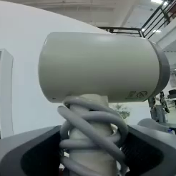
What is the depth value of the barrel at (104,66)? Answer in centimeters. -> Roughly 10 cm from the viewpoint.
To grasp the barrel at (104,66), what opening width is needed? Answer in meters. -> I'd estimate 0.06 m.
